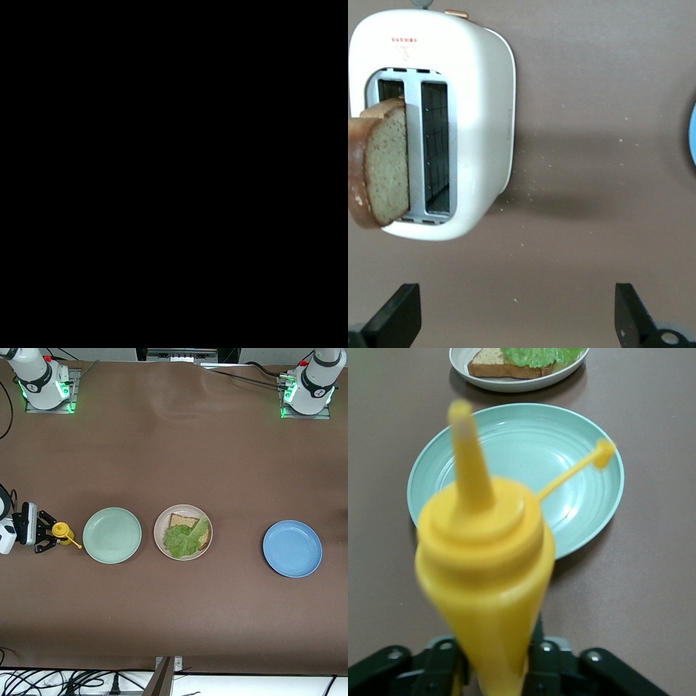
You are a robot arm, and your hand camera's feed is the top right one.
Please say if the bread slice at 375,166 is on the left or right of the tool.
left
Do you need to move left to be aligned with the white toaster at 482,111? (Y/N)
Y.
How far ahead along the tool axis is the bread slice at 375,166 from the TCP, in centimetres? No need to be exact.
11
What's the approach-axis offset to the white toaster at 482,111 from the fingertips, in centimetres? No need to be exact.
15
